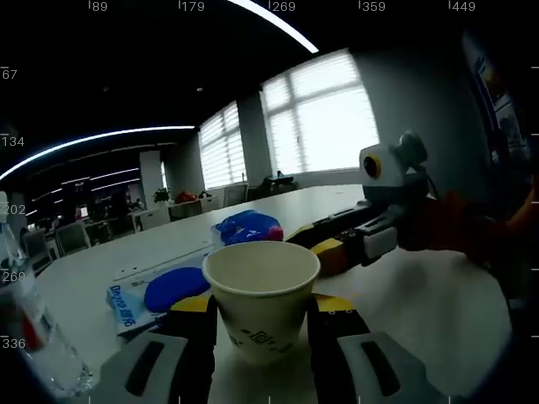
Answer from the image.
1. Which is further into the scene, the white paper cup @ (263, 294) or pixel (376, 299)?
pixel (376, 299)
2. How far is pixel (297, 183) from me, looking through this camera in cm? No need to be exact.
261cm
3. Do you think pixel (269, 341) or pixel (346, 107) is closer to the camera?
pixel (269, 341)
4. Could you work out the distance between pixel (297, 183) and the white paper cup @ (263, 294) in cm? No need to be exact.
262cm
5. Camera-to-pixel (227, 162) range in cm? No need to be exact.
364cm
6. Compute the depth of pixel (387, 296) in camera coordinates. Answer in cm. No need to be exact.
15cm
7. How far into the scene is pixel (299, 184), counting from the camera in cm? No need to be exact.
260cm
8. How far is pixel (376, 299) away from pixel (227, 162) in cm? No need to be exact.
381cm
